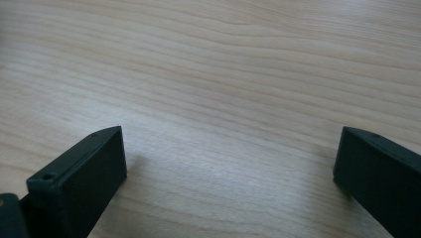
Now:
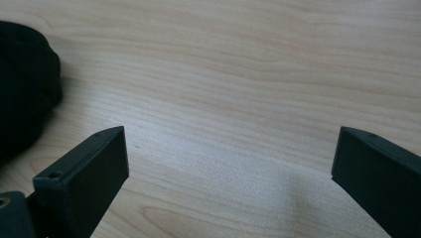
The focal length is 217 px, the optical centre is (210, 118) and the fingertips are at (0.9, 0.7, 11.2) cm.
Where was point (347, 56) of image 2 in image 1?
[328, 22]
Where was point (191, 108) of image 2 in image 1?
[141, 74]
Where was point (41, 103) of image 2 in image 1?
out of view
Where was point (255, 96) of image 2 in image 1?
[222, 62]
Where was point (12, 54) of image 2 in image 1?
out of view
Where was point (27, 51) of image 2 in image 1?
out of view
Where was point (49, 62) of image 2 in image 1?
out of view
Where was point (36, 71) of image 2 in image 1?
out of view
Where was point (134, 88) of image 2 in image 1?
[70, 49]
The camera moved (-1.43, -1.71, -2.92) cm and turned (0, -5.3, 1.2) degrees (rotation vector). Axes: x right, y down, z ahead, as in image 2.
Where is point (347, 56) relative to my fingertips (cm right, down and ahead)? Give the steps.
Match in image 1: (328, 22)
Lens distortion: small
Without the rotation = (328, 22) rotated by (0, 5.3, -1.2) degrees = (353, 14)
Disparity in y = 14 - 56 = -42 px
Pixels from centre = 14 - 118 = -104 px
Depth = (focal length · move down - pixels from centre · move ahead) / disparity = (217 · (-1.71) - (-104) · (-2.92)) / (-42) = (-371.07 - 303.68) / (-42) = -674.75 / (-42) = 16.1 cm
Right of the camera ≈ 10.3 cm
Down from the camera ≈ -4.7 cm
Offset = (right, down, depth) - fingertips = (10.3, -4.7, 16.1) - (0.9, 0.7, 11.2) = (9.4, -5.4, 4.9) cm
Between the fingers? no
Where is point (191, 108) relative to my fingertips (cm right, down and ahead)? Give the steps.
Match in image 1: (141, 74)
Lens distortion: small
Without the rotation = (141, 74) rotated by (0, 5.3, -1.2) degrees = (162, 76)
Disparity in y = 76 - 108 = -32 px
Pixels from centre = 76 - 118 = -42 px
Depth = (focal length · move down - pixels from centre · move ahead) / disparity = (217 · (-1.71) - (-42) · (-2.92)) / (-32) = (-371.07 - 122.64) / (-32) = -493.71 / (-32) = 15.4 cm
Right of the camera = (x - centre x) · depth / focal length = (191 - 210) · 15.4 / 217 = -1.3 cm
Down from the camera = (y - centre y) · depth / focal length = (108 - 118) · 15.4 / 217 = -0.7 cm
Offset = (right, down, depth) - fingertips = (-1.3, -0.7, 15.4) - (0.9, 0.7, 11.2) = (-2.2, -1.4, 4.2) cm
Between the fingers? no
